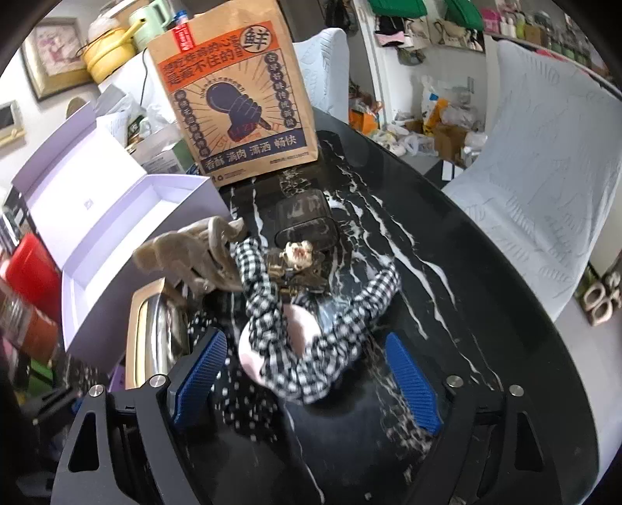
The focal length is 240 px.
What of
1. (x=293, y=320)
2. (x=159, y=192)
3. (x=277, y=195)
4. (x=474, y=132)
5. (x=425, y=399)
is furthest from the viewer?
(x=474, y=132)

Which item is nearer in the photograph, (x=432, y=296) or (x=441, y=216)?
(x=432, y=296)

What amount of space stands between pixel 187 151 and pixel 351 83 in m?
2.252

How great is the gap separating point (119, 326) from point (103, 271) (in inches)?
7.36

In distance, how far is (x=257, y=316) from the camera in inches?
4.10

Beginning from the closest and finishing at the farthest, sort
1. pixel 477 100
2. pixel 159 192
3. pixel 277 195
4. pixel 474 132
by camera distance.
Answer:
pixel 277 195 → pixel 159 192 → pixel 474 132 → pixel 477 100

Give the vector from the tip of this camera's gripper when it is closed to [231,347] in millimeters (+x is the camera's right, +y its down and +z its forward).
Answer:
(-53, 20, 23)

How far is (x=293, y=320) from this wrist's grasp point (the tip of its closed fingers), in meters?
0.010

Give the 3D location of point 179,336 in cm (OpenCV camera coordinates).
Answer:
(-8.4, 4.8, 13.8)

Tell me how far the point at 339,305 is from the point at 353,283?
0.019 meters

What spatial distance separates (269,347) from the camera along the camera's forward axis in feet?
0.322

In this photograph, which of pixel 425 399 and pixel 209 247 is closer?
pixel 425 399

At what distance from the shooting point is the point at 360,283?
0.161 meters

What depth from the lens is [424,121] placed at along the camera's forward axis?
1.491 metres

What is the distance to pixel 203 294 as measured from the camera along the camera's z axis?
17.2 centimetres

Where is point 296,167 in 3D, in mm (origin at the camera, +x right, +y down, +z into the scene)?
(-12, -124, 285)

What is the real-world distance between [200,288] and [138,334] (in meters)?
0.057

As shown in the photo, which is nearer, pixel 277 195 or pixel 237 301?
pixel 237 301

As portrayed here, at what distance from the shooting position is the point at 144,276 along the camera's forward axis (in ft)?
0.583

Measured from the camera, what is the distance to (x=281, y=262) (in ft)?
0.508

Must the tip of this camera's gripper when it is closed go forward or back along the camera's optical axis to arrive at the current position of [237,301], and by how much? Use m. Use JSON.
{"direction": "forward", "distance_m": 0.050}

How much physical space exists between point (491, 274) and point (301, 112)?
0.247 m

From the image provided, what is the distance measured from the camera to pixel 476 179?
0.508m

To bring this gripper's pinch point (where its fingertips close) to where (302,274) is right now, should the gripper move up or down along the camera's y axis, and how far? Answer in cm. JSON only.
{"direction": "up", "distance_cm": 3.1}

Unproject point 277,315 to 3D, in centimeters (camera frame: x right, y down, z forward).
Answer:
(-1.3, 2.2, 10.6)

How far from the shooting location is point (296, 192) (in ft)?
0.814

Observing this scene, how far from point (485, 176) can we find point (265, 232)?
62.2cm
